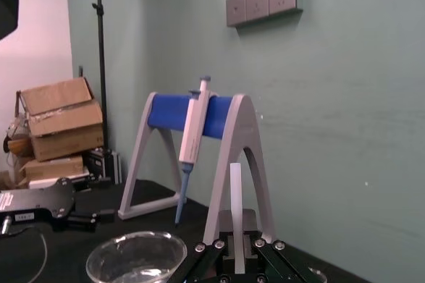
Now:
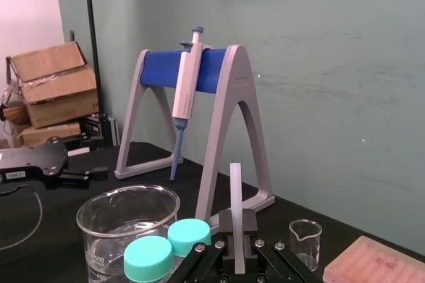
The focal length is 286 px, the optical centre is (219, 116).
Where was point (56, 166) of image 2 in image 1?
[65, 208]
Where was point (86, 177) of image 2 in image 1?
[93, 220]
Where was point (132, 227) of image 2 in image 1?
[139, 274]
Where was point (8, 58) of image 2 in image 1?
[18, 92]
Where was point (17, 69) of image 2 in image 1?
[26, 103]
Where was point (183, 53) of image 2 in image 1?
[191, 100]
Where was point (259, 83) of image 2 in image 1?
[262, 124]
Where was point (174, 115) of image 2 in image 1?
[180, 159]
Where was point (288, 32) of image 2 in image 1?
[290, 77]
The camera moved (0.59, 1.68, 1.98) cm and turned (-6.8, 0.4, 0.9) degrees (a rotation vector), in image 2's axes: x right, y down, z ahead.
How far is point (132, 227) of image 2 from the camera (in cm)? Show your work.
In image 1: (139, 274)
Lens distortion: small
With the camera's turn undone = (139, 274) rotated by (6.8, -0.4, -0.9) degrees = (143, 234)
Disparity in x = 143 - 132 = 11 px
Pixels from centre = 143 - 219 = -76 px
Depth = (focal length × move right - pixels from centre × move ahead) / disparity = (286 × 0.59 - (-76) × 1.98) / 11 = (168.74 - (-150.48)) / 11 = 319.22 / 11 = 29.0 cm
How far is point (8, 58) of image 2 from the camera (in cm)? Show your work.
In image 1: (18, 92)
Lens distortion: small
With the camera's turn undone = (18, 92) rotated by (6.8, -0.4, -0.9) degrees = (11, 60)
Disparity in x = 11 - 8 = 3 px, too small to triangulate
Depth ≈ 160.8 cm
